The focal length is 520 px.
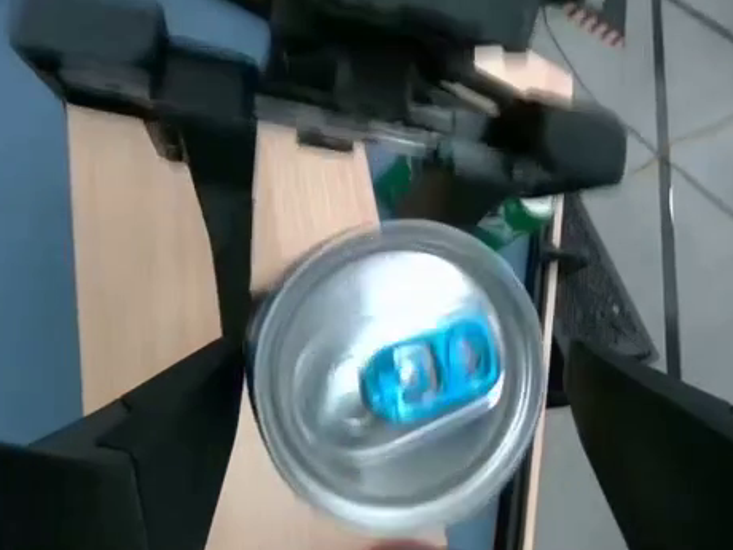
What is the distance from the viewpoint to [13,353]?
385 mm

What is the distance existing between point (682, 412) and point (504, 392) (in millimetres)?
34

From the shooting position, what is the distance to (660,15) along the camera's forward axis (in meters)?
2.58

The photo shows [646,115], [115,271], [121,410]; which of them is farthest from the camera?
[646,115]

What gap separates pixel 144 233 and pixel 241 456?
0.14 meters

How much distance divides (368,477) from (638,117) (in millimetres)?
2525

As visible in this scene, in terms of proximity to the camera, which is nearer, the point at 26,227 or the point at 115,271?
the point at 115,271

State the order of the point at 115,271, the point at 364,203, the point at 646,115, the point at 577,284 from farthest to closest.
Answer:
the point at 646,115
the point at 577,284
the point at 364,203
the point at 115,271

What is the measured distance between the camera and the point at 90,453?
0.06 m

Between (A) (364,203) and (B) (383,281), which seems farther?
(A) (364,203)

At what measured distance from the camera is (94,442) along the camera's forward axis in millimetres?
62

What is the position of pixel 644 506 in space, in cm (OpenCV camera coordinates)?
(4.5, 3.7, 8.2)

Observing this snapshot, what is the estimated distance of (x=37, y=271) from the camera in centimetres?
40.8

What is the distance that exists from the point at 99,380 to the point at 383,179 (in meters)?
0.34

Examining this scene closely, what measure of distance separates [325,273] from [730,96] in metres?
3.24

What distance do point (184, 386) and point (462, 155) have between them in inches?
5.21

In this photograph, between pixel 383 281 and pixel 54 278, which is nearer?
pixel 383 281

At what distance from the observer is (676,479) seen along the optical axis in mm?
75

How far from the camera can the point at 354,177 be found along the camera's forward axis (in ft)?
1.24

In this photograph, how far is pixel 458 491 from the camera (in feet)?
0.32

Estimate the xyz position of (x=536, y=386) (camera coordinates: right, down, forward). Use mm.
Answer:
(34, 23, 104)

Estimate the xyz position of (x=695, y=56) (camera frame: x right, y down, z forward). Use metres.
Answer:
(1.661, -1.103, 2.576)

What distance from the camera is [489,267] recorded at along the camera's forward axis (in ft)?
0.33
